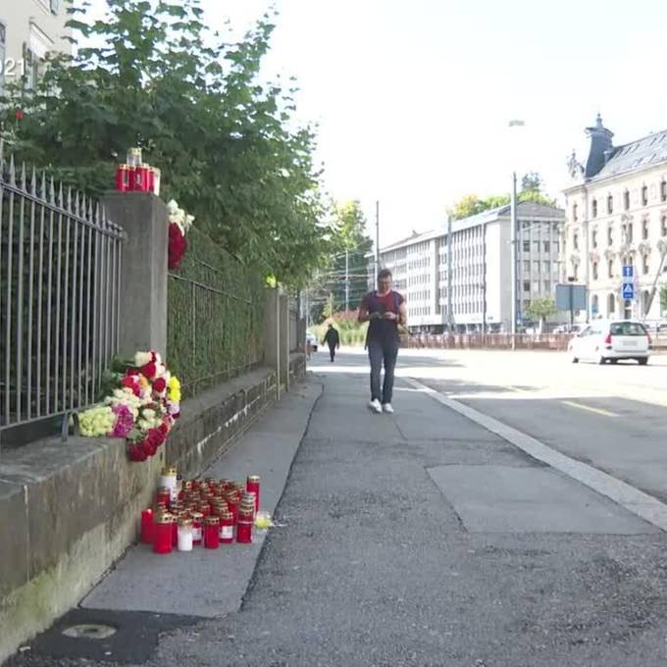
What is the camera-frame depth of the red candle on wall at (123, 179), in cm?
543.0
